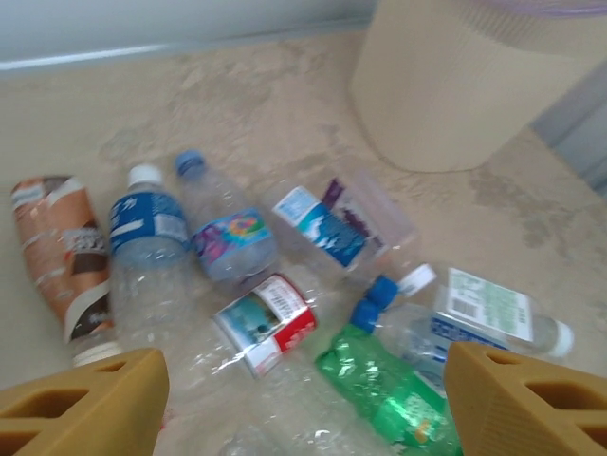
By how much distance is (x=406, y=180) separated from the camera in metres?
0.500

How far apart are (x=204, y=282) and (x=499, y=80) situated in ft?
1.168

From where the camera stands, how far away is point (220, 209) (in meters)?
0.351

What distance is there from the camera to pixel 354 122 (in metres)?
0.534

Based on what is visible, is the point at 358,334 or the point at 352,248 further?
the point at 352,248

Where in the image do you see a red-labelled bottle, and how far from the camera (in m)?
(266, 324), 0.283 m

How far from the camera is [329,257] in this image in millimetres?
346

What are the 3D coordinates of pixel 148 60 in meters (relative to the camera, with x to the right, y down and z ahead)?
(-0.203, -0.222, 0.493)

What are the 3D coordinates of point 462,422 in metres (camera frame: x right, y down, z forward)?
(0.038, 0.046, 0.085)

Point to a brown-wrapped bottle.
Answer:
[62,257]

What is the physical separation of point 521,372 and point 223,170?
39.3 centimetres

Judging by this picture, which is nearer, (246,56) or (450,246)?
(450,246)

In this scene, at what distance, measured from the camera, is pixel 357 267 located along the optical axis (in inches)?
13.72

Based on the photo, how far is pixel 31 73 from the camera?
0.433 meters

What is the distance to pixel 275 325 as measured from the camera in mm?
285

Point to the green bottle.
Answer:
(394, 393)

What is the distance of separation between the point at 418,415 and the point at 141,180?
30.9 cm

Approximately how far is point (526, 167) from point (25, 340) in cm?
67.6

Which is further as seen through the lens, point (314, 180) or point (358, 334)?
point (314, 180)

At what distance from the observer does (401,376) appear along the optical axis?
0.298 metres
